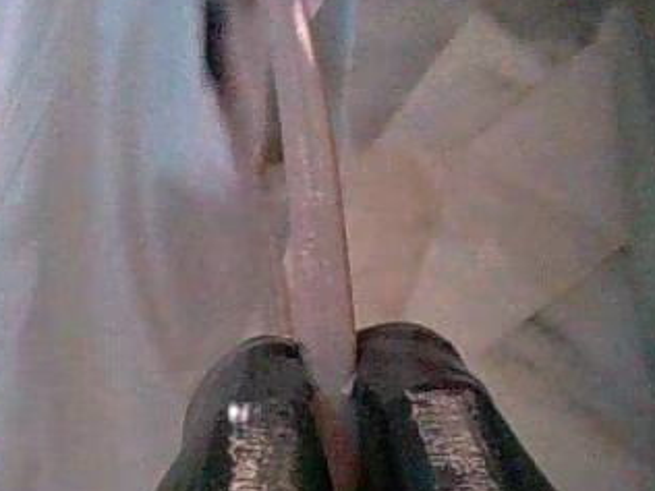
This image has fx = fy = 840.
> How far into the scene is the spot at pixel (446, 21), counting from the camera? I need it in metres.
Around 1.107 metres
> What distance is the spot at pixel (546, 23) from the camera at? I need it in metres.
Around 1.099 metres
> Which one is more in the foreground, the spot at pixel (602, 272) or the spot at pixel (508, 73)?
The spot at pixel (602, 272)
